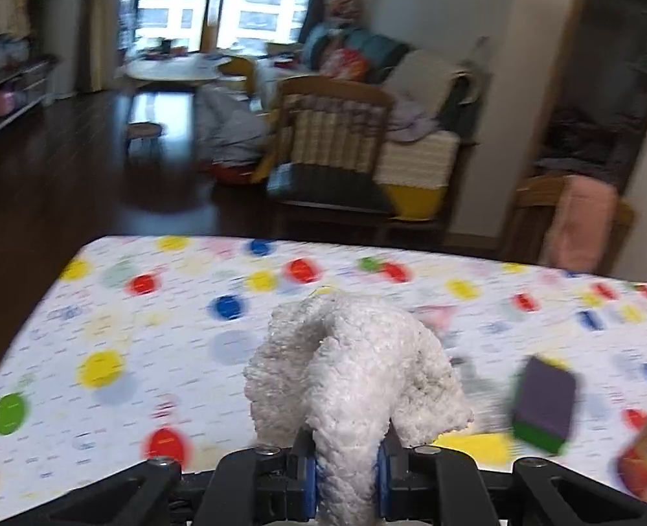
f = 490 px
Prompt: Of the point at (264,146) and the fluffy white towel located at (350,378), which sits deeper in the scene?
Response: The point at (264,146)

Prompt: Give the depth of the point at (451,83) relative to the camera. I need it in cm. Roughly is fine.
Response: 192 cm

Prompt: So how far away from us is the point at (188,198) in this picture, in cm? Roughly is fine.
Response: 238 cm

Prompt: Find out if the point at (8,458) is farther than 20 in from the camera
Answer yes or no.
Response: No

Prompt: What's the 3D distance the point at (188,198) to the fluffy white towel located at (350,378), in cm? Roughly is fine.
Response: 240 cm

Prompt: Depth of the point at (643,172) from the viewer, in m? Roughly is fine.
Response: 1.11 m

